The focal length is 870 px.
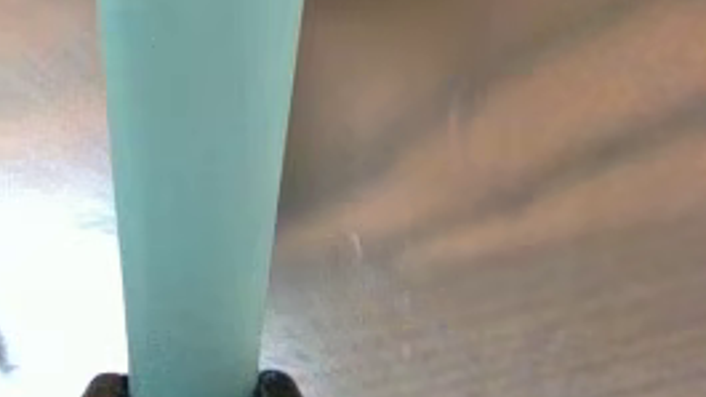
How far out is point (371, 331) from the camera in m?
0.171

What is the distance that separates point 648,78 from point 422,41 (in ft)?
0.137

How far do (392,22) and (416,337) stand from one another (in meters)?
0.060

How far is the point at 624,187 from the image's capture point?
17.1 cm

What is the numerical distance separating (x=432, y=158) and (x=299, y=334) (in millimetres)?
42

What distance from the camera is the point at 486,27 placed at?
0.157 meters

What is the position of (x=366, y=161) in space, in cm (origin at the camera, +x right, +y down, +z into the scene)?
(0.2, -0.7, 16.0)

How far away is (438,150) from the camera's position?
0.162m

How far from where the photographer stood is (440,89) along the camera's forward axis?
159 millimetres

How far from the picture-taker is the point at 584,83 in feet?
0.537

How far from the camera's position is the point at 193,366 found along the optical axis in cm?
9.7

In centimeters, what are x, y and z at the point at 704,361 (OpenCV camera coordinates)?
(6.6, 3.1, 18.5)

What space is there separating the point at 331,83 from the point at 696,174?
0.229 feet

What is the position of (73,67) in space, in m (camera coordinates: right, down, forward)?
(-0.049, -0.023, 0.145)

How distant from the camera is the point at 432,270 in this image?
0.169 meters

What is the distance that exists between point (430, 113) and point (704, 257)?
6.0 cm

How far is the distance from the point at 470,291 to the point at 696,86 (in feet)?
0.179

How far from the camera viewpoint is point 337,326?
16.9cm
